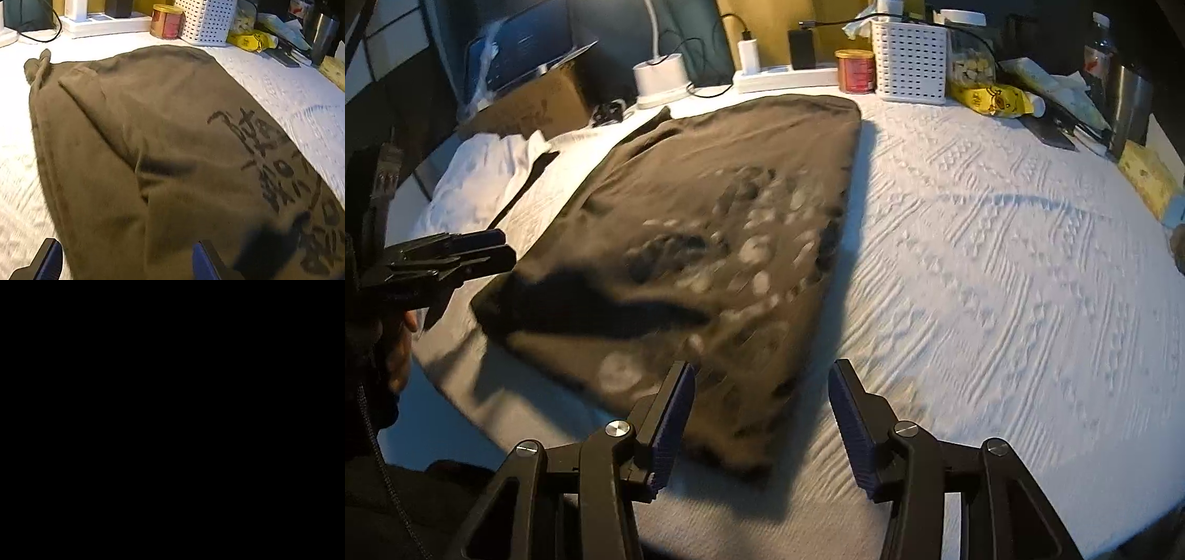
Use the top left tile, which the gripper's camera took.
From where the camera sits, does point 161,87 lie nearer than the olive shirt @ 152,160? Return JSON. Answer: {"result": false}
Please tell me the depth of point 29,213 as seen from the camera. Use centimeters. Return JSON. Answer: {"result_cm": 15.4}
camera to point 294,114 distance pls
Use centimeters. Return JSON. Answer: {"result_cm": 38.0}
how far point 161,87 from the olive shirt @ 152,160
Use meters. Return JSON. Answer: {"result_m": 0.131}
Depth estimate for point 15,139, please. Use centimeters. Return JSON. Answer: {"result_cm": 20.0}
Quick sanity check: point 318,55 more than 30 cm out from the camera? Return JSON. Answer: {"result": true}
